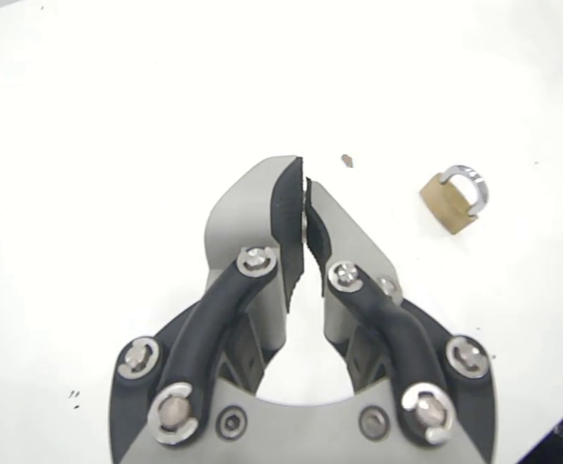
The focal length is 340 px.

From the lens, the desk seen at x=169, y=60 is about 31.6 centimeters away.
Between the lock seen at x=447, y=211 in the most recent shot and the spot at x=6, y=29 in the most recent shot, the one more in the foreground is the lock seen at x=447, y=211 in the most recent shot.
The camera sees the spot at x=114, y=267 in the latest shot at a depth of 25.6 centimeters.
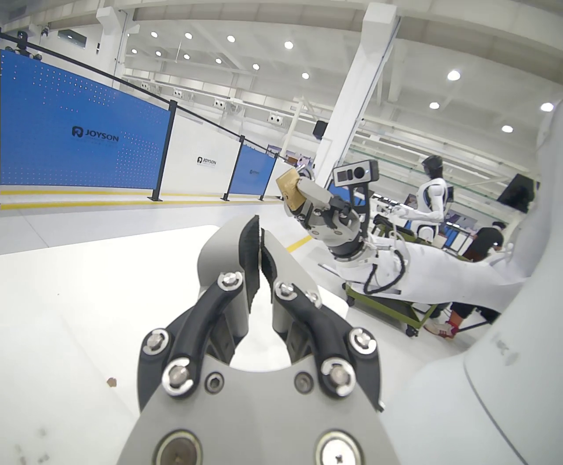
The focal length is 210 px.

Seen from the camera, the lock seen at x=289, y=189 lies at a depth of 25.2 centimeters.
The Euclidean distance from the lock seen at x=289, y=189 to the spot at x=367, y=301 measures 199.9 centimeters.
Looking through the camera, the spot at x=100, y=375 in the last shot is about 25.5 centimeters away.
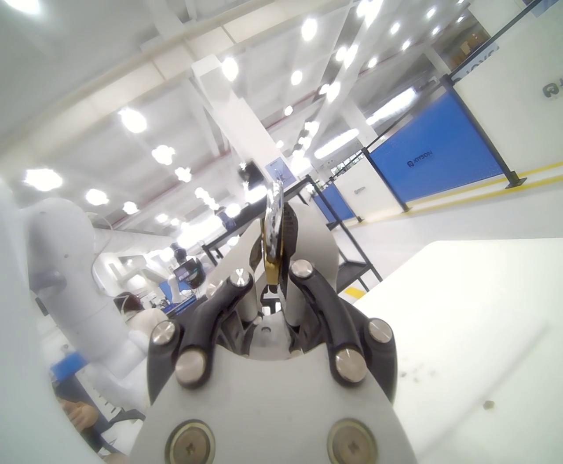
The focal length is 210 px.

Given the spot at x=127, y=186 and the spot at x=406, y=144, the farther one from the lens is the spot at x=127, y=186.
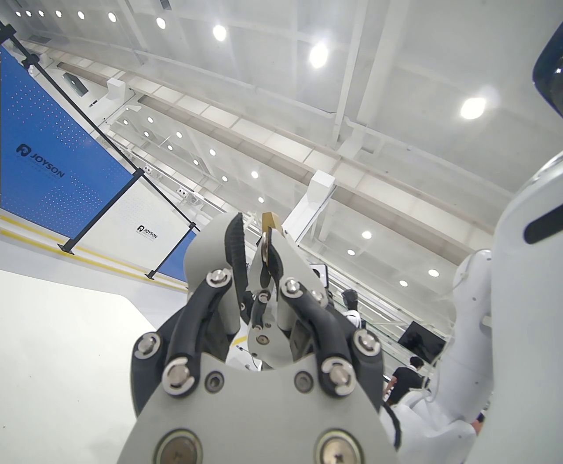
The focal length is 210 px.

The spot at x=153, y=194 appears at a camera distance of 262.0 centimeters.
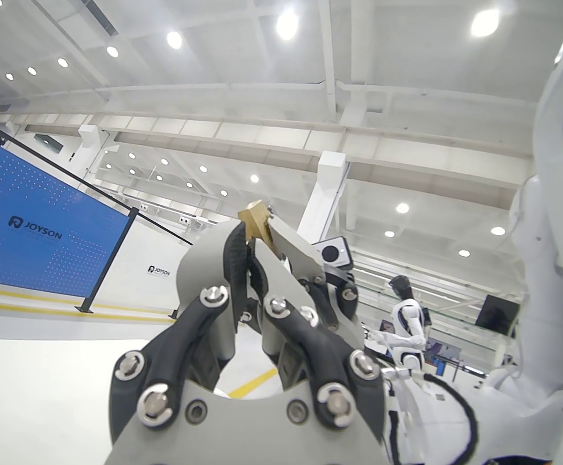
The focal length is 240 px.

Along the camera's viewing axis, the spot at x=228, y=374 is 222.9 centimeters out.
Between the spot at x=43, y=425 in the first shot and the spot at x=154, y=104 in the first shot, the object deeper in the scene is the spot at x=154, y=104 in the first shot.
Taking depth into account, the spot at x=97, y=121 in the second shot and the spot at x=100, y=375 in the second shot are 223.8 centimeters apart.
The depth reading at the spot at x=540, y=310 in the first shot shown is 24.0 centimeters.
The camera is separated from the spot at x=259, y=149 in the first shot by 28.5 centimeters.
